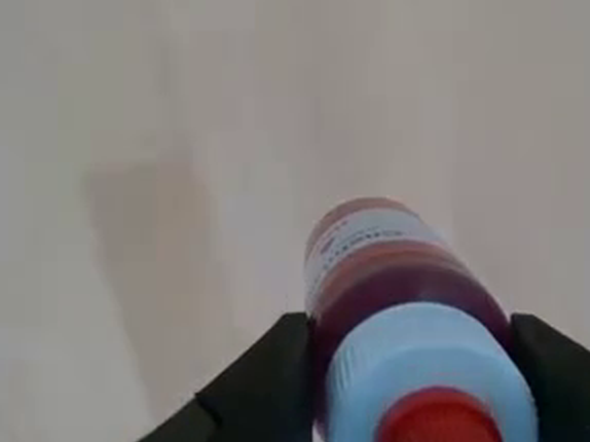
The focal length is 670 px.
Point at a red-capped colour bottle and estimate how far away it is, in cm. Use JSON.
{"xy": [428, 410], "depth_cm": 7.6}
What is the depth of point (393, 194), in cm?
27.1
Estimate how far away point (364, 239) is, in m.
0.123
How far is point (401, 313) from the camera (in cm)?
8.7
